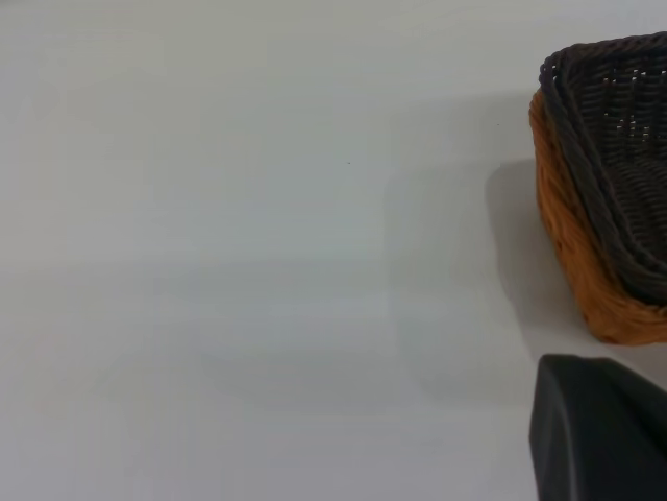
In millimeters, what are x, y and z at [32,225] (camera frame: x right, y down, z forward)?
(-234, -24, 492)

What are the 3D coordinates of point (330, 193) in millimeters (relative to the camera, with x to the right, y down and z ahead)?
(-8, -52, 511)

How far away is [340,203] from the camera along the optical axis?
1.659 ft

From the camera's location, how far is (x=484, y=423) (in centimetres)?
41.0

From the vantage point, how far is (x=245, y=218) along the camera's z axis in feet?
1.63

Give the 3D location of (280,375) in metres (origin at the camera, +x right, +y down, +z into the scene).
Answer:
(-0.040, 0.078, 0.426)

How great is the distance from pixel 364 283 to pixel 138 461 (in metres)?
0.19

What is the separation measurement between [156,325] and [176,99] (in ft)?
0.73

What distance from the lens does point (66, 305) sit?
454mm

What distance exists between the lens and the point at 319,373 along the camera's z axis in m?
0.43

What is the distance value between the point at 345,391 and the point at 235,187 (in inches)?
7.63

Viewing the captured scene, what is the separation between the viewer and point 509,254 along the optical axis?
481 mm

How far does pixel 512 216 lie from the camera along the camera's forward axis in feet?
1.64

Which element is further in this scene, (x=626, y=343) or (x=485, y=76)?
(x=485, y=76)

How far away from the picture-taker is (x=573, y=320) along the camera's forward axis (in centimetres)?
45.0

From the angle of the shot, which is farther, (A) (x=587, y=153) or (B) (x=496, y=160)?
(B) (x=496, y=160)

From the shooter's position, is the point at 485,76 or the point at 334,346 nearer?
the point at 334,346

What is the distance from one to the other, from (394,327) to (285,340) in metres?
0.08

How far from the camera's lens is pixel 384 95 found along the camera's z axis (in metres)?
0.57

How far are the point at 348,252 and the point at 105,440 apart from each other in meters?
0.21

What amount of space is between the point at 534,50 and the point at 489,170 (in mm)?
158
